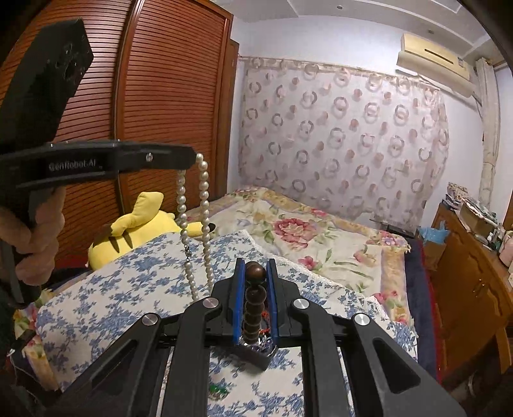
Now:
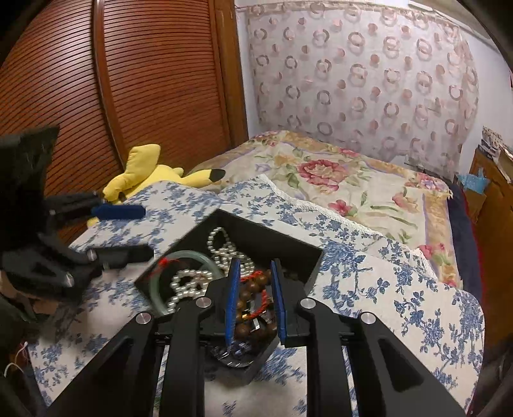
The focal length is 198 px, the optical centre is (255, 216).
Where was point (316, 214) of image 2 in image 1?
[288, 268]
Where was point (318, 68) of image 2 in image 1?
[301, 129]
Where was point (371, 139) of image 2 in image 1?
[340, 197]
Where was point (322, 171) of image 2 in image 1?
[294, 229]
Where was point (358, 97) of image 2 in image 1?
[333, 158]
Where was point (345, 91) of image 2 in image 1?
[322, 152]
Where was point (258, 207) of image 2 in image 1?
hidden
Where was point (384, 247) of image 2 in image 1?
[343, 295]
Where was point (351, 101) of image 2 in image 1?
[326, 162]
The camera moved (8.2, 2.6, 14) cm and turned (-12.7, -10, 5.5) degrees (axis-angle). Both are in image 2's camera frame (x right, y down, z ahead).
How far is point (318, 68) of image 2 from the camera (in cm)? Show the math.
Same point in image 1: (301, 129)
Lens distortion: too large to triangulate
Estimated depth ≈ 137.8 cm
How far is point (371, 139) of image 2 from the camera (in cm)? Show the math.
Same point in image 1: (340, 197)
Lens distortion: too large to triangulate
Estimated depth ≈ 152.6 cm
